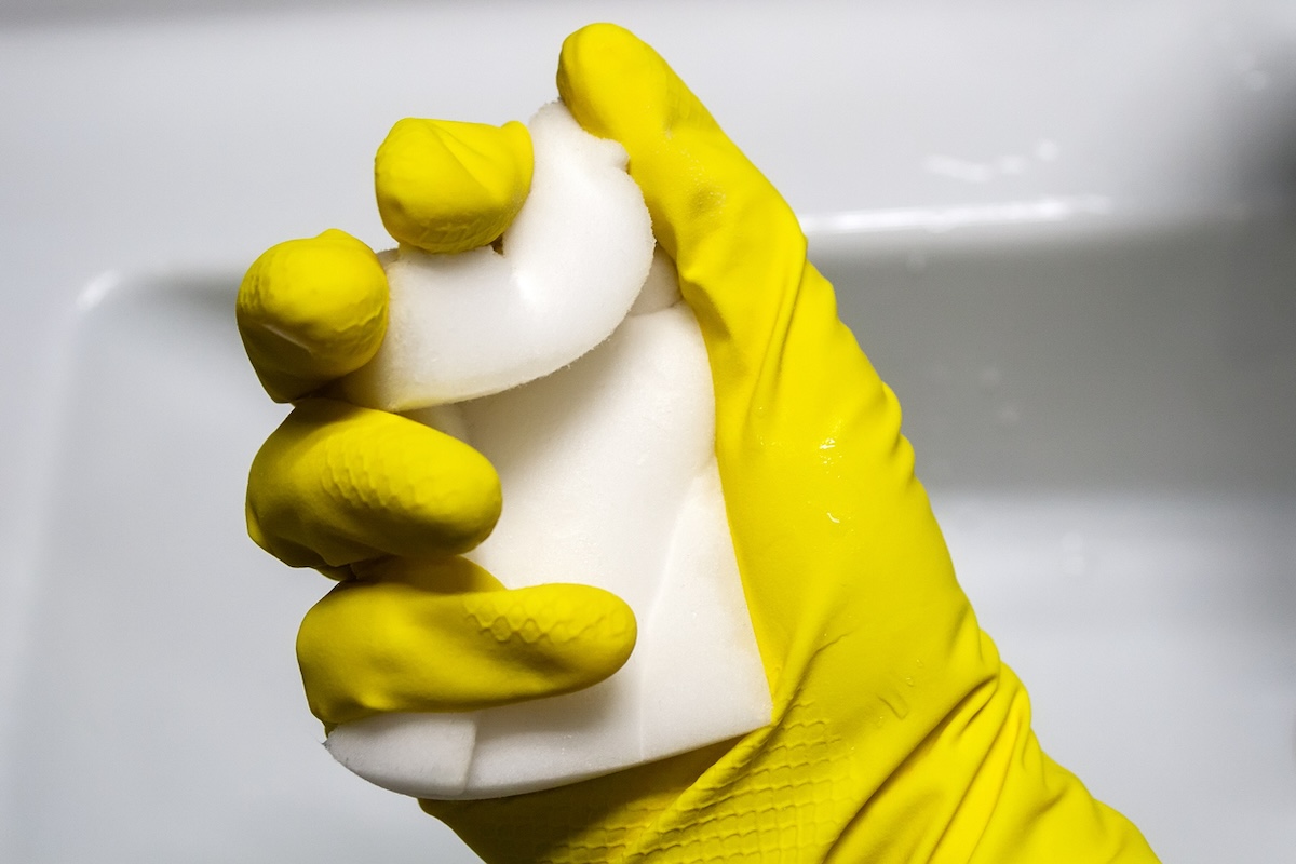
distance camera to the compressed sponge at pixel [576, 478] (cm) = 26
